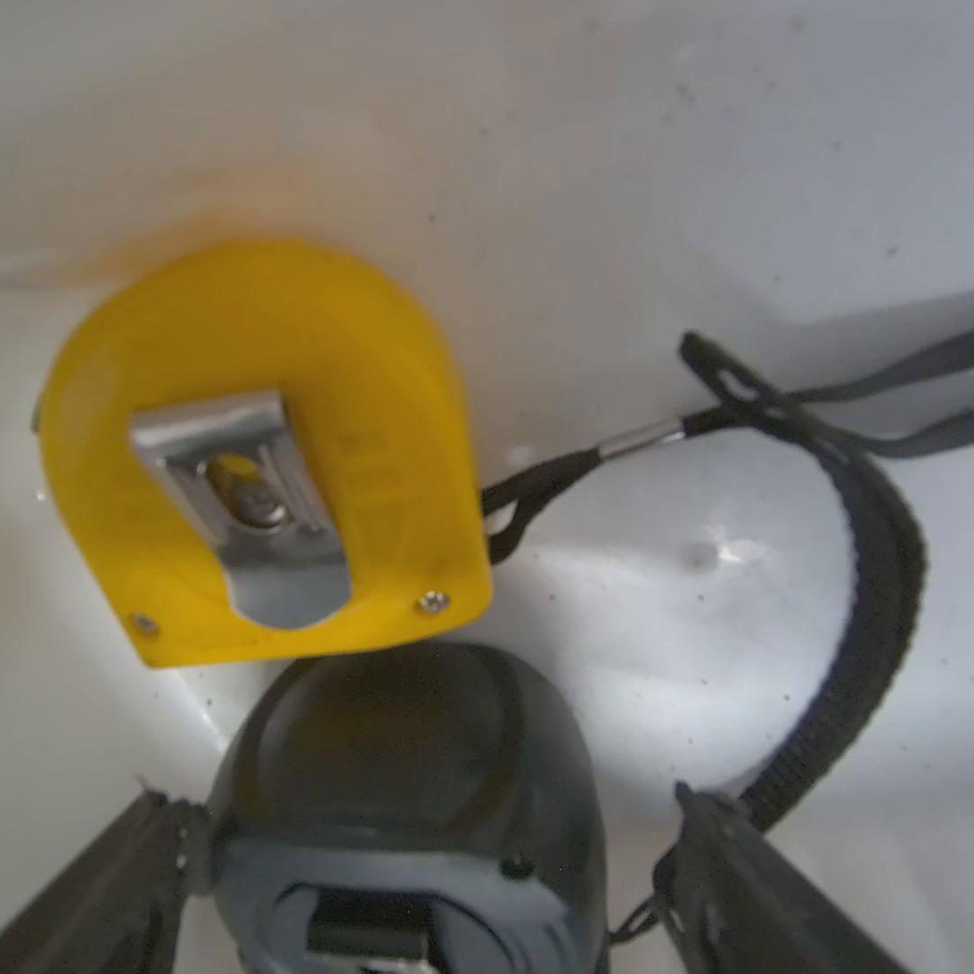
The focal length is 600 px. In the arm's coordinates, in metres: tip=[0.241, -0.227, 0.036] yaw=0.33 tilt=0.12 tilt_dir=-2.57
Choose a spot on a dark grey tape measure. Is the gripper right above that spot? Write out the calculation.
Dark grey tape measure: at (403, 765)
Going straight down, the gripper lands at: (410, 811)
Error right in the image ≈ -0.001 m
Error up in the image ≈ 0.011 m
Image right, in the arm's axes = (cos(yaw), sin(yaw)) = (cos(0.33), sin(0.33)) = (0.946, 0.324)
Image up, in the arm's axes = (-sin(yaw), cos(yaw)) = (-0.324, 0.946)
Move = error right × image right + error up × image up = -0.001 × (0.946, 0.324) + 0.011 × (-0.324, 0.946) = (-0.005, 0.010) m
Target = tip + move = (0.241, -0.227) + (-0.005, 0.010) = (0.236, -0.217) m
Length of the move = √((-0.005)² + 0.010²) = 0.011 m
Lined up (within 0.02 m)? 0.011 < 0.02, so yes
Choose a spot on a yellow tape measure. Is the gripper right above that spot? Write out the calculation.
Yellow tape measure: at (265, 451)
Going straight down, the gripper lands at: (410, 811)
Error right in the image ≈ -0.016 m
Error up in the image ≈ 0.059 m
Image right, in the arm's axes = (cos(yaw), sin(yaw)) = (cos(0.33), sin(0.33)) = (0.946, 0.324)
Image up, in the arm's axes = (-sin(yaw), cos(yaw)) = (-0.324, 0.946)
Move = error right × image right + error up × image up = -0.016 × (0.946, 0.324) + 0.059 × (-0.324, 0.946) = (-0.034, 0.051) m
Target = tip + move = (0.241, -0.227) + (-0.034, 0.051) = (0.207, -0.176) m
Length of the move = √((-0.034)² + 0.051²) = 0.061 m
Lined up (within 0.02 m)? 0.061 ≥ 0.02, so no
